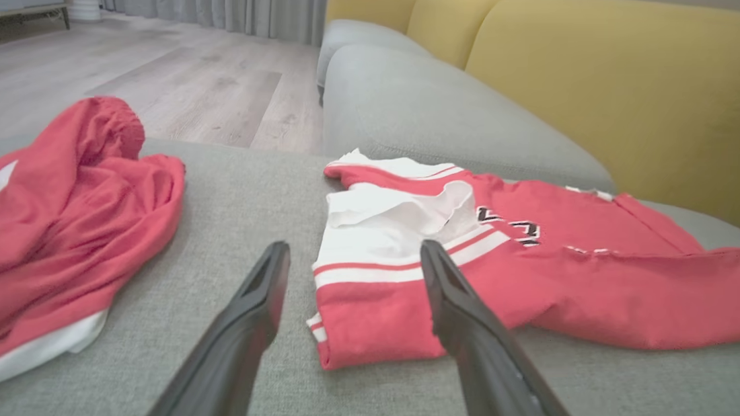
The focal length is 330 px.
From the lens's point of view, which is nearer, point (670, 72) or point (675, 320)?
point (675, 320)

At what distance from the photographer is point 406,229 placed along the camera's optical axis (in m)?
0.224

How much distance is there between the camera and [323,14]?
3.140m

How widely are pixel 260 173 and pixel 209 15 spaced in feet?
11.371

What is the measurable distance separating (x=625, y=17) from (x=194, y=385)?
1.097 m

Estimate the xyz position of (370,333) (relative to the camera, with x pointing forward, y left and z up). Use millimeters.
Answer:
(159, 0, -62)

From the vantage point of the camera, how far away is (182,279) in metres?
0.183

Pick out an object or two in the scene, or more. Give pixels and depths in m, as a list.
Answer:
- jersey [560, 283]: 0.216 m

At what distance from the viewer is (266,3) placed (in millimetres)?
3014

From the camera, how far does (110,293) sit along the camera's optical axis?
154 millimetres

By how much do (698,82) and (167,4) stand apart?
3.671 m

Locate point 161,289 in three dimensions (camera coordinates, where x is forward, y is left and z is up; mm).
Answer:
(174, 116, -45)

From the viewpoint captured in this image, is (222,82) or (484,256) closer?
(484,256)

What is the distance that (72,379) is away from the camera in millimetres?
129

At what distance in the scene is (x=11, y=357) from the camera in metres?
0.120

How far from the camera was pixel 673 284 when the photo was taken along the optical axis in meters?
0.265

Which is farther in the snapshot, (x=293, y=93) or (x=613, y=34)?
(x=293, y=93)

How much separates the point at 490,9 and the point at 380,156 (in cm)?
123.9
